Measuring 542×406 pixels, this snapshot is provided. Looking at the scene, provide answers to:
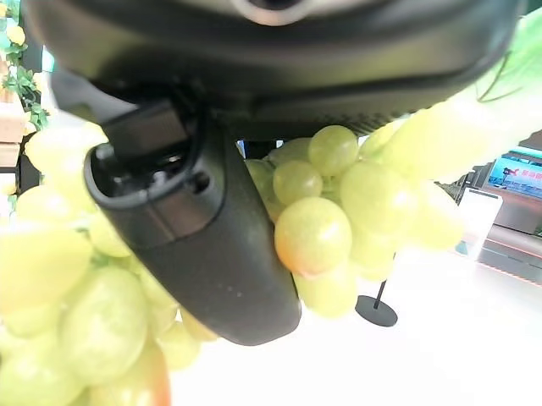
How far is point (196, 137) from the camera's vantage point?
54 millimetres

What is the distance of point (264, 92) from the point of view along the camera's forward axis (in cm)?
5.2

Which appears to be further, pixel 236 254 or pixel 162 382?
pixel 162 382

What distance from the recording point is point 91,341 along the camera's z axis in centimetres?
7.3

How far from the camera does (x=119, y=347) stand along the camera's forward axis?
77mm

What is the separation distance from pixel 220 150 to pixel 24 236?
0.064 meters

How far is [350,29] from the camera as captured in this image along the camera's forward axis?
0.040 m

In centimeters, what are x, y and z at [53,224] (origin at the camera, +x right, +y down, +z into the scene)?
(-7.6, 0.6, 8.8)

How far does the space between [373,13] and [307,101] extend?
2.0 cm

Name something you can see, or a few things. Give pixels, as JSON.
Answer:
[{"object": "grapes", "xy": [340, 211]}]

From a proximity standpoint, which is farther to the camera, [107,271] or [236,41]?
[107,271]

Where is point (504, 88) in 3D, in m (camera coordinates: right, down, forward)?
(0.078, -0.040, 0.084)

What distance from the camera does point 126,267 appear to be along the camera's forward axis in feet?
0.282

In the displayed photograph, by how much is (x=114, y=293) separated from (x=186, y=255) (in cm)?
3.6

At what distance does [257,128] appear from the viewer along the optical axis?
0.072 m

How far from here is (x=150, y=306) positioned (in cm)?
8.6

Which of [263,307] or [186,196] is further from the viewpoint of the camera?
[263,307]

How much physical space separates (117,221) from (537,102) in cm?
13.4
